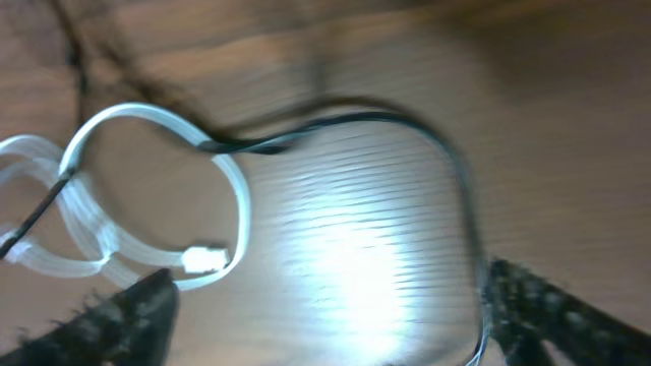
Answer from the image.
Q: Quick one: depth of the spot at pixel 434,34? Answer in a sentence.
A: The z-distance from the camera to the spot at pixel 434,34 is 0.147 m.
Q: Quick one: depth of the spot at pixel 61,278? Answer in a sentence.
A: The z-distance from the camera to the spot at pixel 61,278 is 0.257 m.
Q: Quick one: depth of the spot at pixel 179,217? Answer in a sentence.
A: The z-distance from the camera to the spot at pixel 179,217 is 0.212 m.
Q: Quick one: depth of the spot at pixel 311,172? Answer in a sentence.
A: The z-distance from the camera to the spot at pixel 311,172 is 0.182 m.
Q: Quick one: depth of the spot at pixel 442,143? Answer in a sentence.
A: The z-distance from the camera to the spot at pixel 442,143 is 0.162 m.
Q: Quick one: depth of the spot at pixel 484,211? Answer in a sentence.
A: The z-distance from the camera to the spot at pixel 484,211 is 0.169 m.
